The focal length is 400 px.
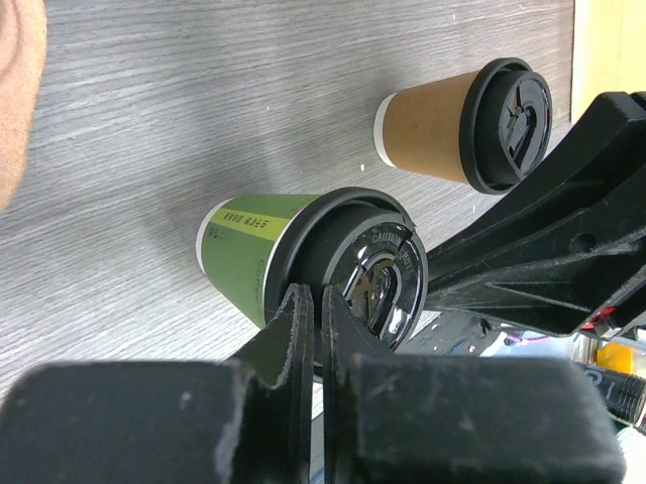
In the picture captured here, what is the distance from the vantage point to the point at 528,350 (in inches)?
24.78

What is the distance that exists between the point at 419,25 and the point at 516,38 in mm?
175

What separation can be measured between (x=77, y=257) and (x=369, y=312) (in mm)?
150

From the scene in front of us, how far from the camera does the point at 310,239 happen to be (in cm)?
15.8

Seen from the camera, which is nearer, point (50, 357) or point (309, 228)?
point (309, 228)

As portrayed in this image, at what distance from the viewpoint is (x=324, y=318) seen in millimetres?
108

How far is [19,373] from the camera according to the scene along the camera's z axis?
193mm

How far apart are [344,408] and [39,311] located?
0.672 ft

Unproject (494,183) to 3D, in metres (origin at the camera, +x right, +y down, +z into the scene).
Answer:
(0.115, -0.041, 0.266)

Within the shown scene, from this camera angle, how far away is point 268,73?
0.818ft

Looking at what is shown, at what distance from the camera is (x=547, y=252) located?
166 millimetres

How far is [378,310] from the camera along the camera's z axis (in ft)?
0.58

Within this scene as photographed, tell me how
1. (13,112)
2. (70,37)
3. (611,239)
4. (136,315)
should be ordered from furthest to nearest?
(136,315) > (70,37) > (611,239) > (13,112)

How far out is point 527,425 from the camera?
0.103ft

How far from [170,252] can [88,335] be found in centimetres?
6.1

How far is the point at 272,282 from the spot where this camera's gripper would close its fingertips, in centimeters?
1.8

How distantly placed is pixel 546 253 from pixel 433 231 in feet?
0.78

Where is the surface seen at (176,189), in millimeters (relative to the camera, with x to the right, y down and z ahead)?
(-85, -32, 226)

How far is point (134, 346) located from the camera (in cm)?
22.8

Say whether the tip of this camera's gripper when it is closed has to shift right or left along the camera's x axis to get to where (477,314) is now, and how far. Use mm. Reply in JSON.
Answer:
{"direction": "right", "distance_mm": 82}

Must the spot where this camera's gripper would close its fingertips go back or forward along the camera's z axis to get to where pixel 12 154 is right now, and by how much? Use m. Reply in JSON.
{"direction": "back", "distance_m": 0.031}

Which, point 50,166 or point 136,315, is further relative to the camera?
point 136,315

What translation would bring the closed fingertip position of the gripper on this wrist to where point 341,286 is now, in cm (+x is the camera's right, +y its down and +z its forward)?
(1.0, -0.1, 0.7)

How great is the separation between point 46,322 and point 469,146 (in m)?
0.25

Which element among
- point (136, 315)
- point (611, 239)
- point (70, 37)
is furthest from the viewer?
point (136, 315)

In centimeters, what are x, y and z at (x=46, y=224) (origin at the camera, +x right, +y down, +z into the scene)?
(-13.3, -1.0, 18.9)

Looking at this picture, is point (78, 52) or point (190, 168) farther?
point (190, 168)
